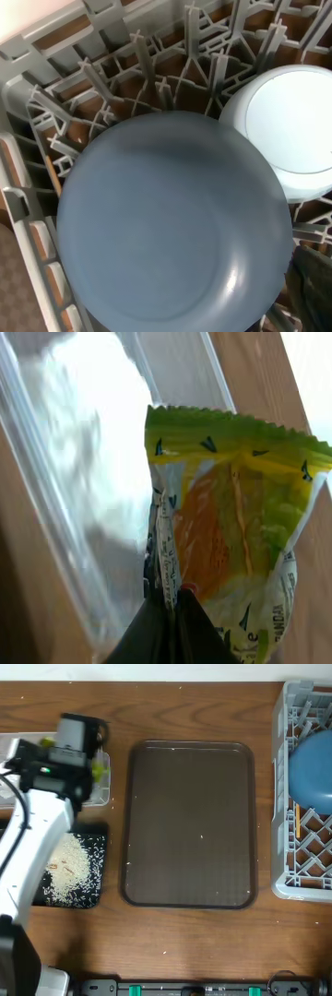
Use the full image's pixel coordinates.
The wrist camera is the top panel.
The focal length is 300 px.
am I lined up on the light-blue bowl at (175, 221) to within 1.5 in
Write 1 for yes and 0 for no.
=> 0
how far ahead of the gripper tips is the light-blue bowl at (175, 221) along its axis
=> 10.1 cm
